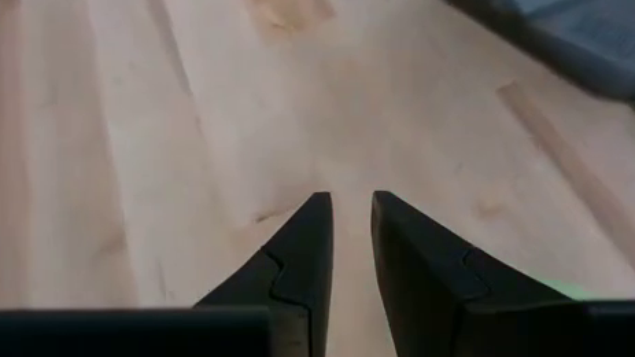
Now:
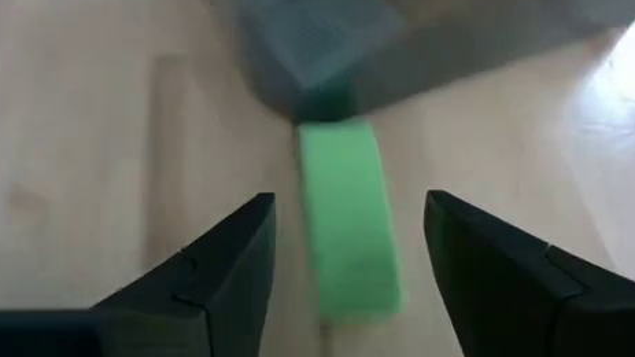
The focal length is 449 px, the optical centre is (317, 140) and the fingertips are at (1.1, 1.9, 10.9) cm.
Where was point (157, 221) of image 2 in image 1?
[590, 198]
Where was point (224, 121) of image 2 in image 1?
[579, 117]
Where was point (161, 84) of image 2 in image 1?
[515, 105]
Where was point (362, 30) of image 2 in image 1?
out of view
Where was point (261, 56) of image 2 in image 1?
[593, 62]
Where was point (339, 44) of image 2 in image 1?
out of view
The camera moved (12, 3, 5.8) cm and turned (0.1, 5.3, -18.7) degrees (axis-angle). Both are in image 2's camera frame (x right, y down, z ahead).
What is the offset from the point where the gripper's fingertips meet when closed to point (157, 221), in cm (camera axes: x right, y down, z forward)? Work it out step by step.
In image 1: (590, 198)
Lens distortion: small
Without the rotation = (590, 198) rotated by (-0.1, -5.3, 18.7) degrees = (506, 270)
Disparity in x = 506 - 157 = 349 px
Pixels from centre = 506 - 317 = 189 px
Depth = (focal length * move right - pixels from centre * move ahead) / disparity = (449 * 12 - 189 * 5.8) / 349 = (5388 - 1096.2) / 349 = 4291.8 / 349 = 12.3 cm
Right of the camera = (x - centre x) * depth / focal length = (157 - 317) * 12.3 / 449 = -4.4 cm
Down from the camera = (y - centre y) * depth / focal length = (221 - 140) * 12.3 / 449 = 2.2 cm
From the fingertips = (right, down, depth) - fingertips = (-4.4, 2.2, 12.3) - (1.1, 1.9, 10.9) = (-5.5, 0.3, 1.4) cm
Between the fingers? no
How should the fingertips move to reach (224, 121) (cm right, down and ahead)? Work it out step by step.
In image 1: (579, 117)
Lens distortion: small
Without the rotation = (579, 117) rotated by (-0.1, -5.3, 18.7) degrees = (521, 194)
Disparity in x = 521 - 224 = 297 px
Pixels from centre = 521 - 317 = 204 px
Depth = (focal length * move right - pixels from centre * move ahead) / disparity = (449 * 12 - 204 * 5.8) / 297 = (5388 - 1183.2) / 297 = 4204.8 / 297 = 14.2 cm
Right of the camera = (x - centre x) * depth / focal length = (224 - 317) * 14.2 / 449 = -2.9 cm
Down from the camera = (y - centre y) * depth / focal length = (121 - 140) * 14.2 / 449 = -0.6 cm
From the fingertips = (right, down, depth) - fingertips = (-2.9, -0.6, 14.2) - (1.1, 1.9, 10.9) = (-4.0, -2.5, 3.3) cm
Between the fingers? no
